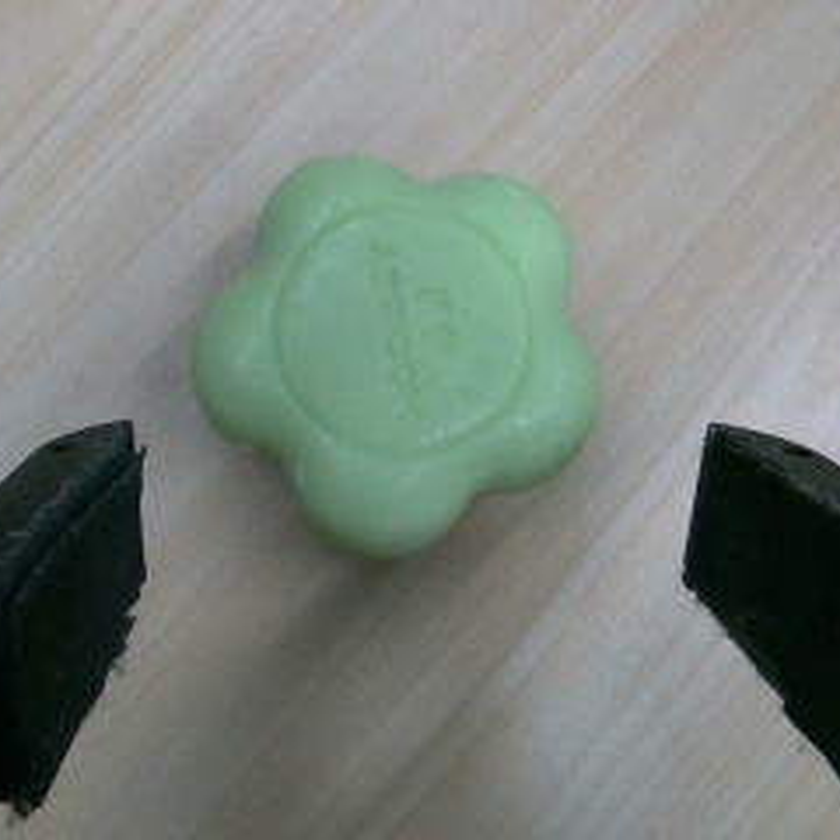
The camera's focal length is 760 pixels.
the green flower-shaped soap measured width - 0.061 m
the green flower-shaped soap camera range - 0.112 m
